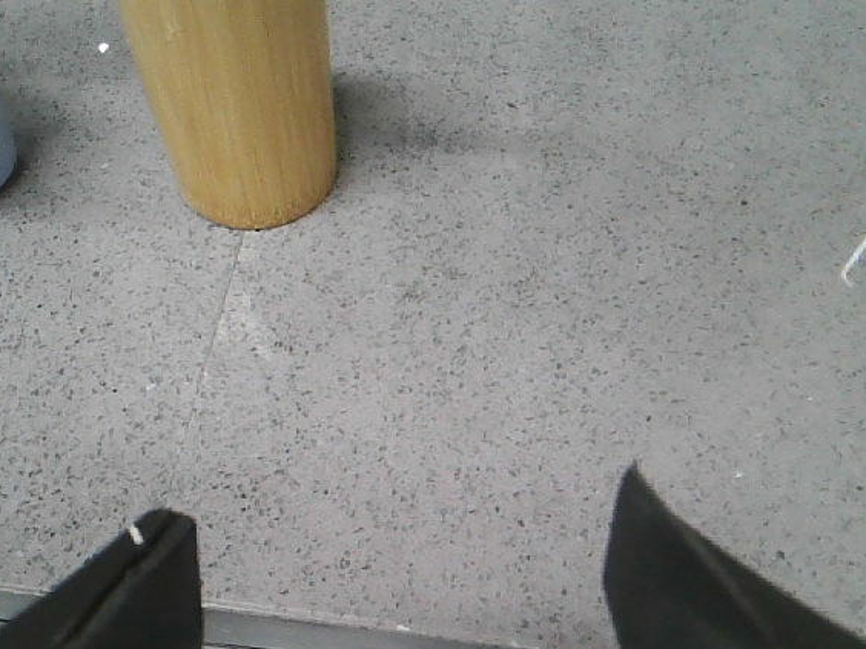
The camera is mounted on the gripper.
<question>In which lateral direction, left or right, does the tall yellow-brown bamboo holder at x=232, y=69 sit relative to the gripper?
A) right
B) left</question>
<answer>B</answer>
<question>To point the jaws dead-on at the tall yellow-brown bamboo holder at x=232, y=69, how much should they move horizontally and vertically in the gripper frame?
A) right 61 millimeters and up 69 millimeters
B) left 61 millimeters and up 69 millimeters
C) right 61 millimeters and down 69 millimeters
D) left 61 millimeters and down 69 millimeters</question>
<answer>B</answer>
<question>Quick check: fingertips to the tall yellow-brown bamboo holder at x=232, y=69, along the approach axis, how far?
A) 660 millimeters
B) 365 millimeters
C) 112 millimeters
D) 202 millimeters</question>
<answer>D</answer>
